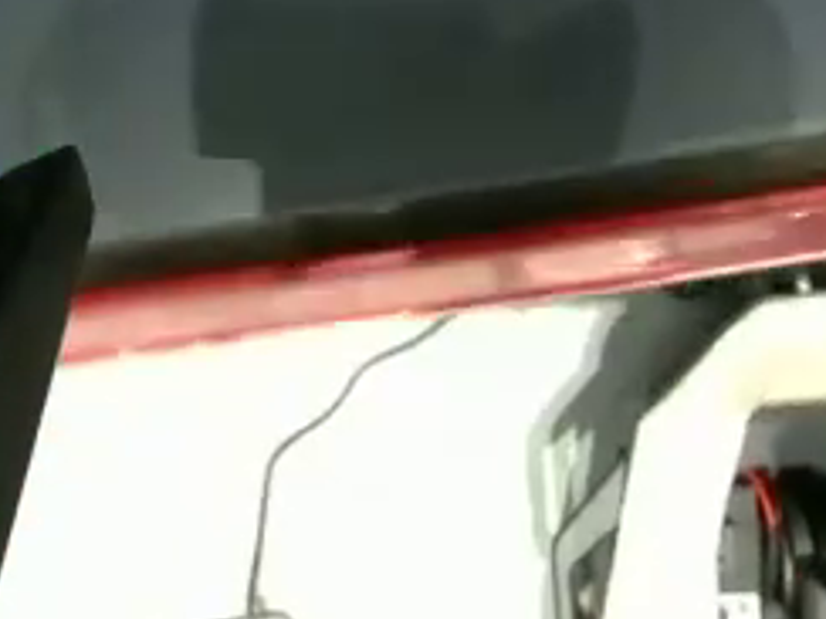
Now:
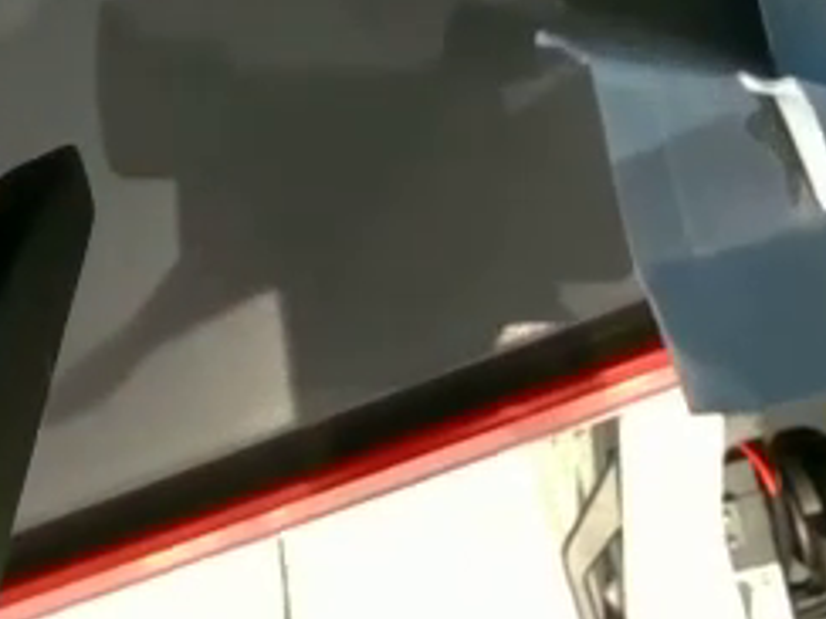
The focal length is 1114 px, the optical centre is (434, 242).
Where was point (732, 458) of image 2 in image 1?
[740, 483]
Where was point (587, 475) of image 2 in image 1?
[591, 473]
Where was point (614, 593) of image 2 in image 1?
[588, 596]
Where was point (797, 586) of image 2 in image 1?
out of view
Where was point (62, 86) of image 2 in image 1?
out of view
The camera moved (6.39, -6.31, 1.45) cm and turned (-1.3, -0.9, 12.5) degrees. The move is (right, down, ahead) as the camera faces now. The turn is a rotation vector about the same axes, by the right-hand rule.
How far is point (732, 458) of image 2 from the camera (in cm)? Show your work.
Same point in image 1: (740, 483)
Lens distortion: small
With the camera's turn undone = (740, 483) rotated by (1.3, 0.9, -12.5) degrees = (800, 384)
Shift in y = 384 - 458 = -74 px
Pixels from centre = 384 - 242 = 142 px
Depth = (focal length * move down - pixels from centre * move ahead) / shift = (1114 * (-6.31) - 142 * 1.45) / (-74) = (-7029.34 - 205.9) / (-74) = -7235.24 / (-74) = 97.8 cm
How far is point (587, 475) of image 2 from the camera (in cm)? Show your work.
Same point in image 1: (591, 473)
Lens distortion: small
With the camera's turn undone = (591, 473) rotated by (1.3, 0.9, -12.5) degrees = (652, 406)
Shift in y = 406 - 475 = -69 px
Pixels from centre = 406 - 242 = 164 px
Depth = (focal length * move down - pixels from centre * move ahead) / shift = (1114 * (-6.31) - 164 * 1.45) / (-69) = (-7029.34 - 237.8) / (-69) = -7267.14 / (-69) = 105.3 cm
